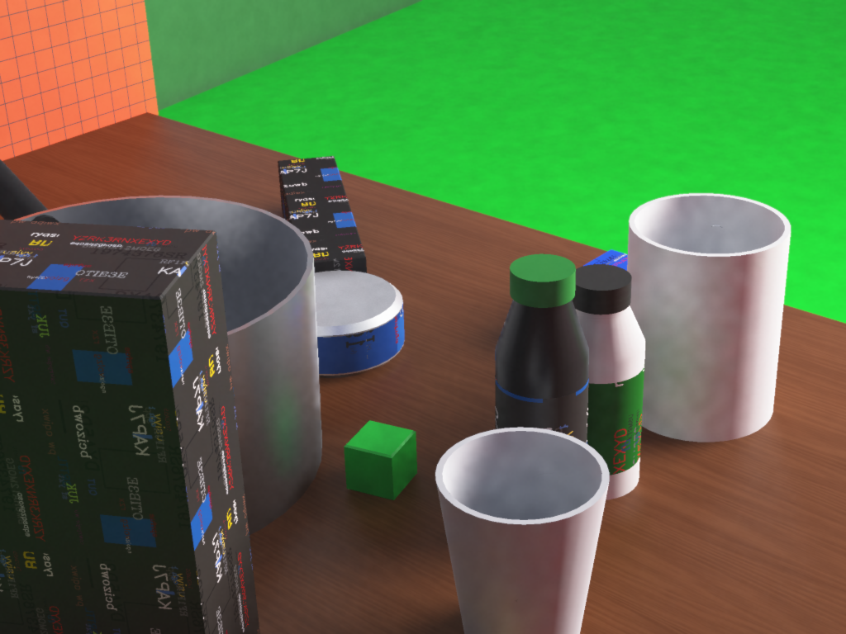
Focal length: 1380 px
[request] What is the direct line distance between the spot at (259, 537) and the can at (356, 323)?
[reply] Approximately 171 mm.
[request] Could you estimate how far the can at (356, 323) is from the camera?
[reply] Approximately 814 mm.
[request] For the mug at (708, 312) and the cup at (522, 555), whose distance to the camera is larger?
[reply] The mug.
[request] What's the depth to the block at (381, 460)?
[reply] Approximately 702 mm.
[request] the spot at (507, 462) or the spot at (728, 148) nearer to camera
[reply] The spot at (507, 462).
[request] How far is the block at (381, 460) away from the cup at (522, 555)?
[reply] Approximately 161 mm.
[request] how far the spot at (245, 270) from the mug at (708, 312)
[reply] Approximately 261 mm.
